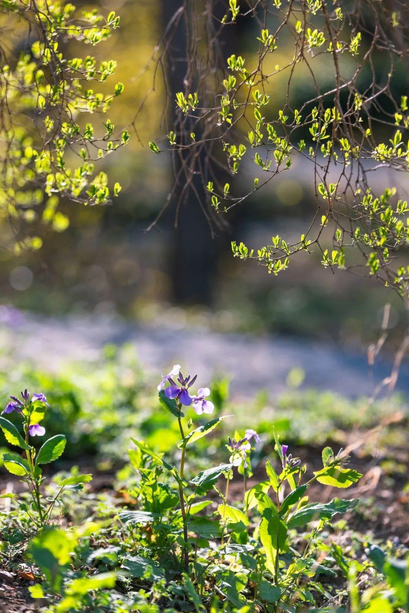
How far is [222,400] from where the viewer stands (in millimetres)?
4045

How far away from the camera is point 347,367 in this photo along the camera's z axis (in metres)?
7.39

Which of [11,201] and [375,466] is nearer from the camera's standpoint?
[11,201]

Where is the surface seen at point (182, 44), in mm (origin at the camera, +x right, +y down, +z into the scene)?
(-300, -3653, 9036)

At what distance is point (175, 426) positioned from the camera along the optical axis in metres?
3.86

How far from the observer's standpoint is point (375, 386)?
6520mm

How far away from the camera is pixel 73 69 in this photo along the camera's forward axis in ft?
7.59

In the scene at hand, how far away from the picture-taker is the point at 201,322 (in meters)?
9.10

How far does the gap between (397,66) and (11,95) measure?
810cm

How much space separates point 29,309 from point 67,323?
1.13m

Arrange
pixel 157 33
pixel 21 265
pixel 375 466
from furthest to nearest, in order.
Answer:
pixel 21 265
pixel 157 33
pixel 375 466

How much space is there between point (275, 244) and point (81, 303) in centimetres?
852

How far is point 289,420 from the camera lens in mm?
4139

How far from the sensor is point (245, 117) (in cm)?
218

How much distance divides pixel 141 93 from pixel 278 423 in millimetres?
8447

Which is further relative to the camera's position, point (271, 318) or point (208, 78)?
point (271, 318)

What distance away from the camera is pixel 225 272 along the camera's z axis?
11699mm

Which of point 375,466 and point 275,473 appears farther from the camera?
point 375,466

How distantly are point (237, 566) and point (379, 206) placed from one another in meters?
1.27

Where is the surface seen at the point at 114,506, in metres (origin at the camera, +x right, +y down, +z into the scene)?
(-0.37, 0.82, 2.67)

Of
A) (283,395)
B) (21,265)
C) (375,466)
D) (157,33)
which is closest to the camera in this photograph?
(375,466)

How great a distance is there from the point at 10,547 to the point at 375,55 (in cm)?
1000

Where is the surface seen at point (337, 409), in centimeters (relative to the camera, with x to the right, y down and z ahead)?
(100, 77, 497)
